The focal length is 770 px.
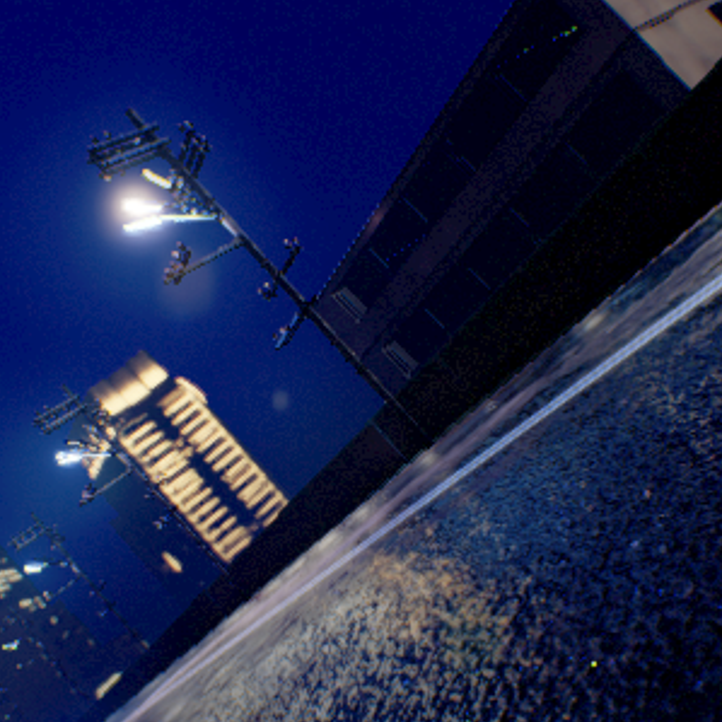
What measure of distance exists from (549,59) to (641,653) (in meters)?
24.2

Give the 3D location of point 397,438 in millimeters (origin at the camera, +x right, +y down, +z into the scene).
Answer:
(771, 1835, 17348)

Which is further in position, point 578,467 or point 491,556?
point 578,467

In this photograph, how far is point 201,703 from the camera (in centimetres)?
513

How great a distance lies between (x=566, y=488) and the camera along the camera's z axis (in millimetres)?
2243

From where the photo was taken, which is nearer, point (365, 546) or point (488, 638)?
point (488, 638)

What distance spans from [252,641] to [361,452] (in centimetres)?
1173

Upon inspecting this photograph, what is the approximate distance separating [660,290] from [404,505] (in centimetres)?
271

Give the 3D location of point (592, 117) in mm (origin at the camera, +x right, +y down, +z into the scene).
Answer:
(6400, -6623, 23002)

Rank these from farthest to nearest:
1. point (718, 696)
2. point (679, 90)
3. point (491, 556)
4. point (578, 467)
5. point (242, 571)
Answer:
point (242, 571) → point (679, 90) → point (578, 467) → point (491, 556) → point (718, 696)

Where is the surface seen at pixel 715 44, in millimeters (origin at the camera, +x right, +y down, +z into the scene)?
(9574, -8395, 22810)

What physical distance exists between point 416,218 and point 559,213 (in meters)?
5.03

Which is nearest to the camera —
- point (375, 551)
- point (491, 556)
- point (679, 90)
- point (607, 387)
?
point (491, 556)

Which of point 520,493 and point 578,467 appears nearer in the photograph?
point 578,467

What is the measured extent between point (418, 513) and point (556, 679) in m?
4.07

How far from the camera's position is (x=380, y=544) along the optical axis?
5300mm

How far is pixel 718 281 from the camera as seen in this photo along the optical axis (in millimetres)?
3766

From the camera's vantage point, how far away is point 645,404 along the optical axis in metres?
2.46

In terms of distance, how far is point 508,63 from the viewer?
23.8 metres

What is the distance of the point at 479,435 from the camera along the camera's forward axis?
7.31 metres

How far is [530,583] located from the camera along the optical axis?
166cm

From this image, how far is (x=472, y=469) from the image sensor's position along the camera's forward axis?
4943 mm

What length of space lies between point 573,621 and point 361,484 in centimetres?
1790
